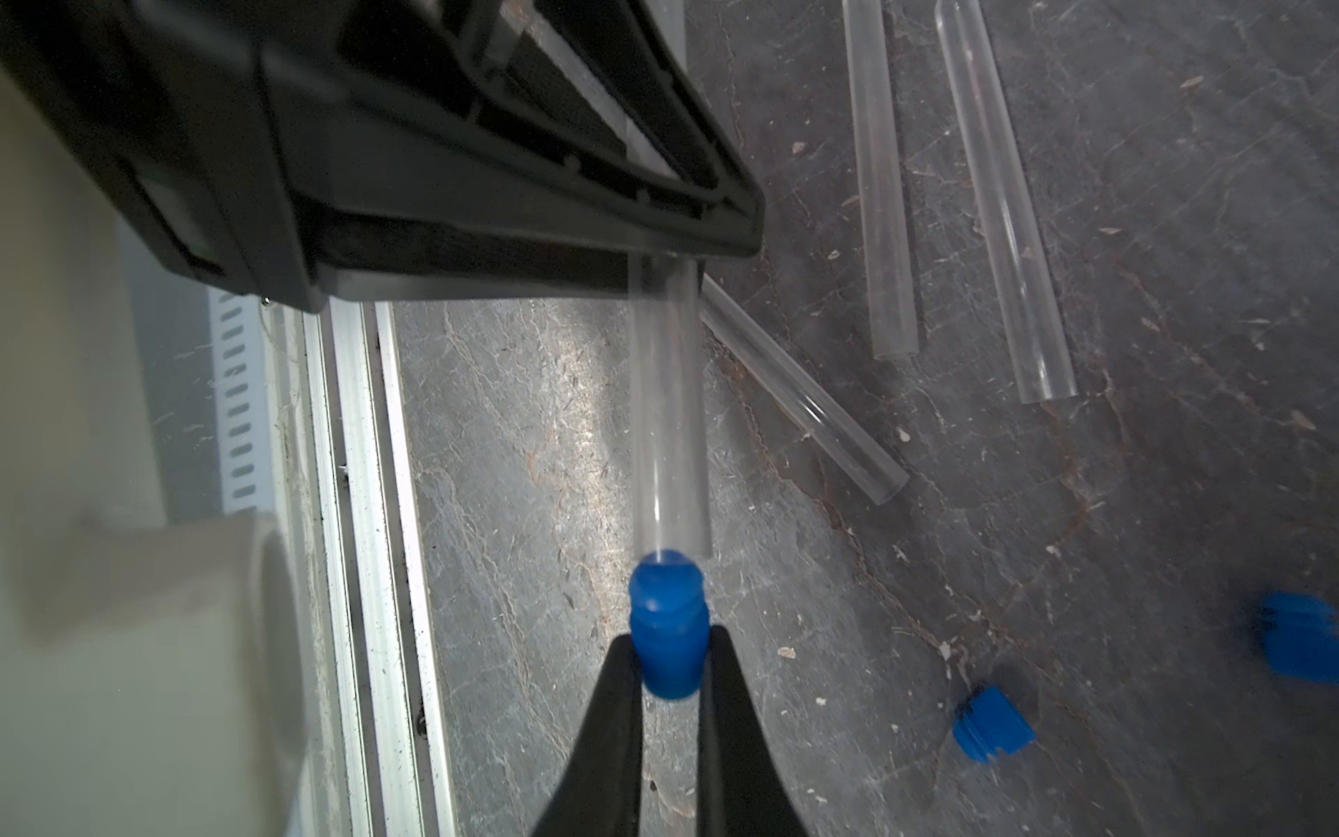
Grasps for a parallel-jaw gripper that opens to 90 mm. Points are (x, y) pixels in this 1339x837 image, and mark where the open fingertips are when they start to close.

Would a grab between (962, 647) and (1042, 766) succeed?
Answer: Yes

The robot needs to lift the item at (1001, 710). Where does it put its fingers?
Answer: [[941, 663], [1023, 774]]

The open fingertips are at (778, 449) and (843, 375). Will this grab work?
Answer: No

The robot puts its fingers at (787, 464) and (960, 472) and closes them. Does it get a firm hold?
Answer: No

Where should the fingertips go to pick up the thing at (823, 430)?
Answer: [[810, 527], [930, 407]]

